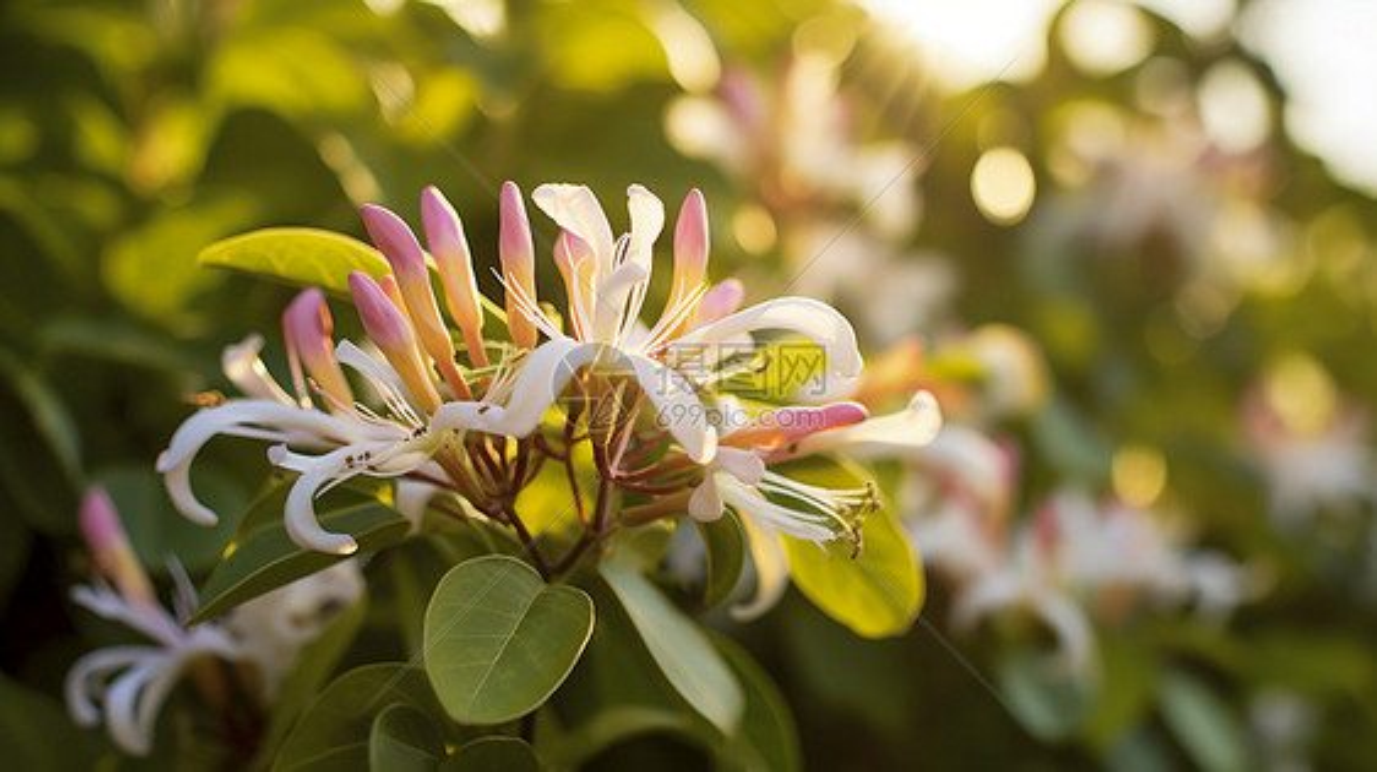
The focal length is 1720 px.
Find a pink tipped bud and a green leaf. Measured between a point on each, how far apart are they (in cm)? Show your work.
Pink tipped bud: at (415, 287), depth ≈ 19.1 cm
Green leaf: at (292, 560), depth ≈ 19.5 cm
Gap in the image plane ≈ 3.4 cm
Depth gap = 19.5 - 19.1 = 0.4 cm
Distance = sqrt(gap in the image plane^2 + depth gap^2) = sqrt(3.4^2 + 0.4^2) = 3.4 cm
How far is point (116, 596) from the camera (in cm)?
24.2
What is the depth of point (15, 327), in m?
0.288
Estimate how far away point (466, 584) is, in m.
0.185
